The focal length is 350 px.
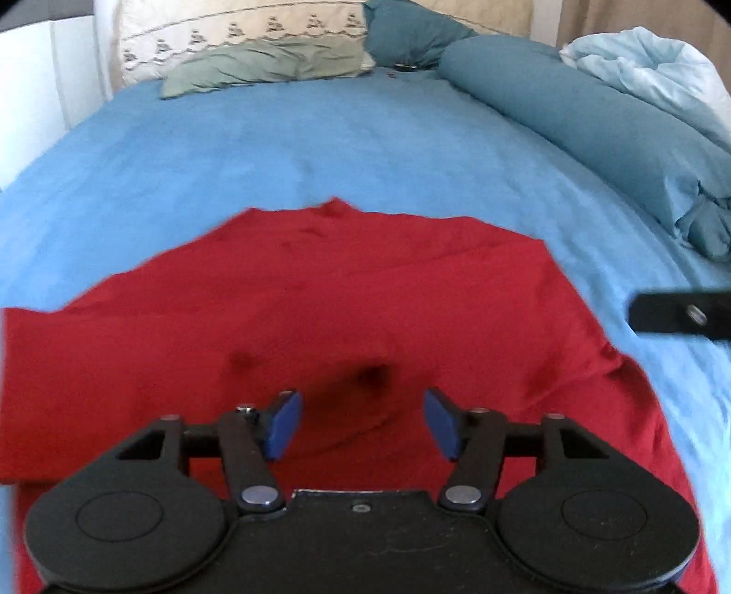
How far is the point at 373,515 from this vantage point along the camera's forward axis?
0.173 feet

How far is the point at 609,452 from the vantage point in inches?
2.44

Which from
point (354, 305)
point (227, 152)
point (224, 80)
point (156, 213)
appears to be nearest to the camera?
point (354, 305)

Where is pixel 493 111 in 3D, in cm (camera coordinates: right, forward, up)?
(27.3, 61.0, 40.3)

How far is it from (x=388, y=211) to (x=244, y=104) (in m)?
0.481

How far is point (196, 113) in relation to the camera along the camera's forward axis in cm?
53.8

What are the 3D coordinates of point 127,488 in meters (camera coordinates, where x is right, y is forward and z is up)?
(-0.050, 0.049, -0.039)

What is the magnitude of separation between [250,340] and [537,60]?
2.453 feet

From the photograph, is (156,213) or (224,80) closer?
(156,213)

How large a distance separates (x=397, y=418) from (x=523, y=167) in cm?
38.8

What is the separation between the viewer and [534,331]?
7.98 inches

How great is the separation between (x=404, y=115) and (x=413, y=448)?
0.541 metres

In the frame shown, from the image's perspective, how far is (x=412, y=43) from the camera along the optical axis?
0.842 m

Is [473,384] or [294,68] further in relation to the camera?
[294,68]

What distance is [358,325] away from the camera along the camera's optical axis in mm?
198

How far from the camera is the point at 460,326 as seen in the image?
20.2cm

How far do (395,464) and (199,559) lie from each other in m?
0.125

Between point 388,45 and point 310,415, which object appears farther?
point 388,45

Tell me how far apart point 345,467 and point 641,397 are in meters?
0.195

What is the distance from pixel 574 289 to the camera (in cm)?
23.7

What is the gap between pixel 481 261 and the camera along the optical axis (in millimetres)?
249

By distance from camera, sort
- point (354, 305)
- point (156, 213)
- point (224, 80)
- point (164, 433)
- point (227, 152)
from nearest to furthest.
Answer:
point (164, 433)
point (354, 305)
point (156, 213)
point (227, 152)
point (224, 80)

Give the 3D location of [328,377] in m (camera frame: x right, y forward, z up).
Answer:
(-0.019, 0.173, -0.042)
